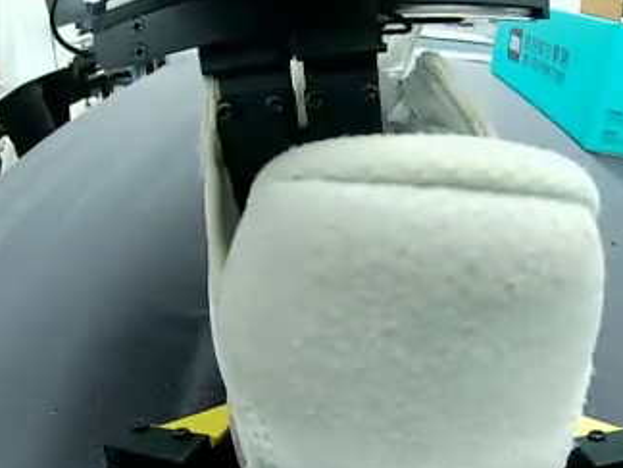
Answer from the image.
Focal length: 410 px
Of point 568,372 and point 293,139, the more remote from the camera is point 293,139.
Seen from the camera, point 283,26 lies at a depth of 89 mm.
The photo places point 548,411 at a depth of 53 mm.
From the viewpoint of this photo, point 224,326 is 68 mm away.
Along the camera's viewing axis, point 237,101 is 105 mm out.
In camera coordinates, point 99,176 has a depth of 333 mm.
